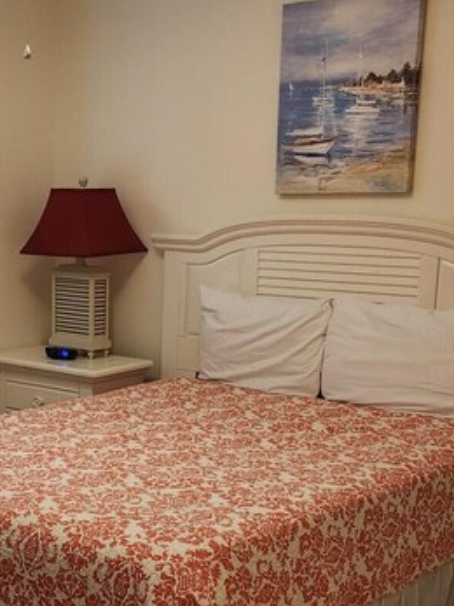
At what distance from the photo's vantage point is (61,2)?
5067mm

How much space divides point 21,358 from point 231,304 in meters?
1.05

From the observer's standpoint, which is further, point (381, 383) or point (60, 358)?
point (60, 358)

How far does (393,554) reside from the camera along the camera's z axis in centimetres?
293

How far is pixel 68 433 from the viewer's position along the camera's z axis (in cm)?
330

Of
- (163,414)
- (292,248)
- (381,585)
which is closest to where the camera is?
(381,585)

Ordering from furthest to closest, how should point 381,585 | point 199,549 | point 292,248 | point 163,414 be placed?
point 292,248 → point 163,414 → point 381,585 → point 199,549

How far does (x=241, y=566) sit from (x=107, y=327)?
2.60m

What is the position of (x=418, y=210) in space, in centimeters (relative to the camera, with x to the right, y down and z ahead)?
(75, -35, 413)

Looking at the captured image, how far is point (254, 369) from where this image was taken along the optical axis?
4.17 m

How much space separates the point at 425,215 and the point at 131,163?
149 cm

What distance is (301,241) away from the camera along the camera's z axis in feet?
14.3

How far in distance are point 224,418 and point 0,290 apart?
1700mm

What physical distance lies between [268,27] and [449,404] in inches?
70.9

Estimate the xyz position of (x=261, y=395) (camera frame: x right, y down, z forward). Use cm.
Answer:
(13, 37, 405)

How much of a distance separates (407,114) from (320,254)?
65 centimetres

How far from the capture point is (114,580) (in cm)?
224

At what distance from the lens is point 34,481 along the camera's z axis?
2.74 m

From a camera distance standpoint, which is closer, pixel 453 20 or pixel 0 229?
pixel 453 20

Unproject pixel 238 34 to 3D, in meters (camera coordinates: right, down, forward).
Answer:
(0.04, -1.15, 4.52)

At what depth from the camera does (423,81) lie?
13.4 ft

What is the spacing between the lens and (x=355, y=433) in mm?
3442

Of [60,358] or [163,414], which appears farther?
[60,358]
